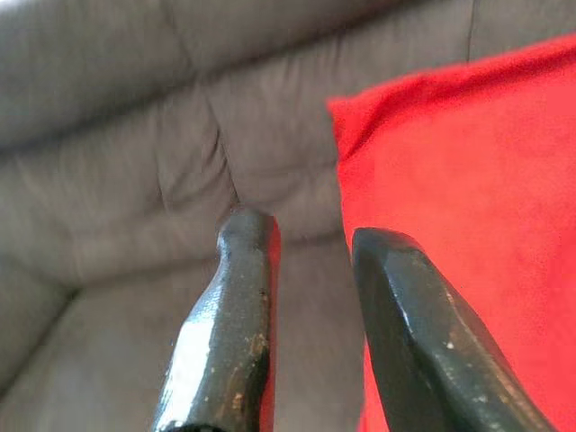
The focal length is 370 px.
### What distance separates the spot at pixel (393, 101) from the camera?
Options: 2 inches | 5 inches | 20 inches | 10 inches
20 inches

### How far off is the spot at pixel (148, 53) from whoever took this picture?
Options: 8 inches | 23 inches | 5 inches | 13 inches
23 inches

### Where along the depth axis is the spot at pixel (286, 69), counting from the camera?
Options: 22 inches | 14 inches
22 inches

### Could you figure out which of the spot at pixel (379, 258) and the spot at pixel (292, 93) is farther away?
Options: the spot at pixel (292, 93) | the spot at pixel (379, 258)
the spot at pixel (292, 93)

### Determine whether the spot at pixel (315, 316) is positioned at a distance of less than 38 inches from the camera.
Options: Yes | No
Yes

